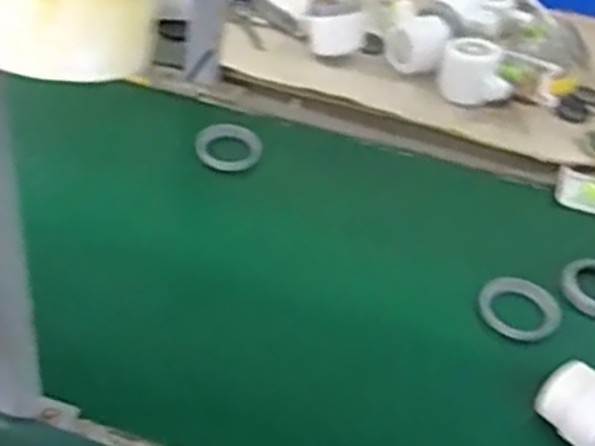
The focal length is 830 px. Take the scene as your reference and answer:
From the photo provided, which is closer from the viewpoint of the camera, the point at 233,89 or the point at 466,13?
the point at 233,89

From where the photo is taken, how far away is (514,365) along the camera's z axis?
739 millimetres

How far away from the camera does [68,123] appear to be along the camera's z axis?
82.0 cm

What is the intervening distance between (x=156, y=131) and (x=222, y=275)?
6.57 inches

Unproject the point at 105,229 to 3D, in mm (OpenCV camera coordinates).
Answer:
(-189, 6, 799)

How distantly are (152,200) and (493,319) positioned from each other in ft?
1.11

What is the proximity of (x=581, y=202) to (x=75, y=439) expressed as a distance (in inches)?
21.78

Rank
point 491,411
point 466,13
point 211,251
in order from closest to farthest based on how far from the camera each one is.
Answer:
point 491,411 → point 211,251 → point 466,13

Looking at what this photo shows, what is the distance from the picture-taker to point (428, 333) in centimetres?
76.7

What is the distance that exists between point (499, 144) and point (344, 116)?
162 millimetres

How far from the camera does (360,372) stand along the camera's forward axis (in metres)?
0.77

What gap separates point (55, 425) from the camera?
571 millimetres

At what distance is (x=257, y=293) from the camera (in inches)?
31.38

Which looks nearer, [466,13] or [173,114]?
[173,114]

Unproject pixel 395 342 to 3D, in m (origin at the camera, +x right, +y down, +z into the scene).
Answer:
(0.086, 0.109, 0.769)

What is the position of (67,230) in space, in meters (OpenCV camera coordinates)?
(-0.225, 0.007, 0.791)

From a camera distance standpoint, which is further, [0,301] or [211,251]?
[211,251]

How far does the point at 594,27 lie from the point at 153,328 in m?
0.76

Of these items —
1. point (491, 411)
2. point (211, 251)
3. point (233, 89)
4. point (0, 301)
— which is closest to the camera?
point (0, 301)

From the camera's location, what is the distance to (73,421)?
0.58 m

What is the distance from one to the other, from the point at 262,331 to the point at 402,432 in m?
0.16

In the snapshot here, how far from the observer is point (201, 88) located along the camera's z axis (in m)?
0.90

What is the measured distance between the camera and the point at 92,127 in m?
0.83
